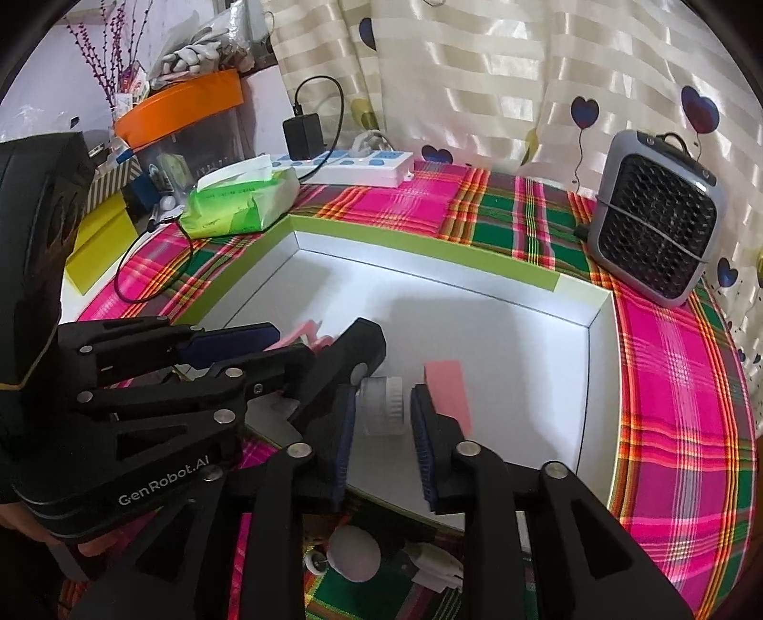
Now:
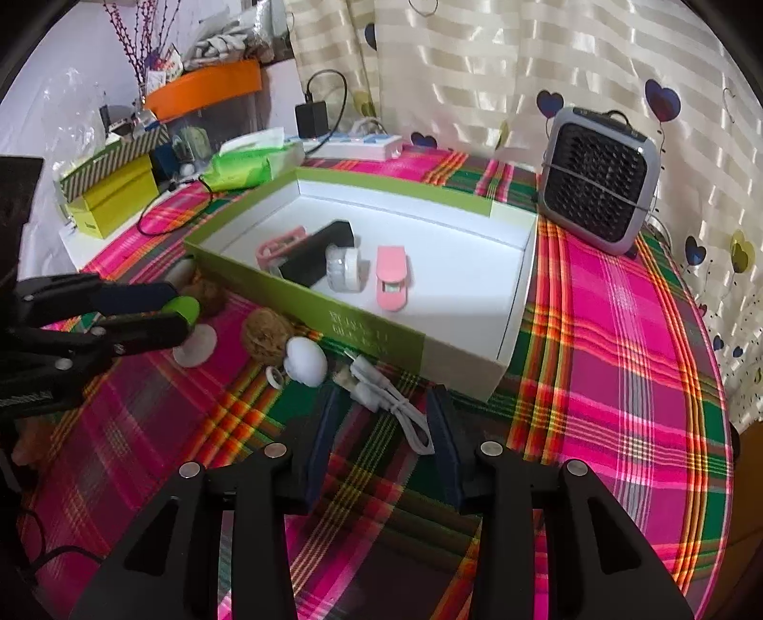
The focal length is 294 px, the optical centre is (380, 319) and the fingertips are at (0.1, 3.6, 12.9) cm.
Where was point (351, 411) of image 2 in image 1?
[412, 589]
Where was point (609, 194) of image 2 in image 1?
[673, 245]
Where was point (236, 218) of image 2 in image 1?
[226, 294]
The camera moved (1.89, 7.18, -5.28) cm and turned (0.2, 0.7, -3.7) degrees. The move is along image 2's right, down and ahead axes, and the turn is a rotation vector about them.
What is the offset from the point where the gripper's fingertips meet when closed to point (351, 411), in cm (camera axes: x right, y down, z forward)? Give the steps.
In image 1: (412, 589)
Lens distortion: too large to triangulate
Depth by eye ~ 13.7 cm
Right of the camera = (x - centre x) * depth / focal length = (351 - 380) * 13.7 / 294 = -1.4 cm
Down from the camera = (y - centre y) * depth / focal length = (411 - 319) * 13.7 / 294 = 4.3 cm
From the fingertips = (right, down, depth) - fingertips = (-1.4, 4.3, 13.7) - (0.1, 3.6, 12.9) = (-1.5, 0.7, 0.8) cm
Would the fingertips close on that exact spot? maybe
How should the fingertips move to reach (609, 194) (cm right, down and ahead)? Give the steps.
In image 1: (673, 245)
Lens distortion: too large to triangulate
Depth by eye ~ 18.9 cm
Right of the camera ~ 21.1 cm
Down from the camera ~ -11.5 cm
From the fingertips = (right, down, depth) - fingertips = (21.1, -11.5, 18.9) - (0.1, 3.6, 12.9) = (21.0, -15.1, 6.0) cm
Would the fingertips close on that exact spot? no
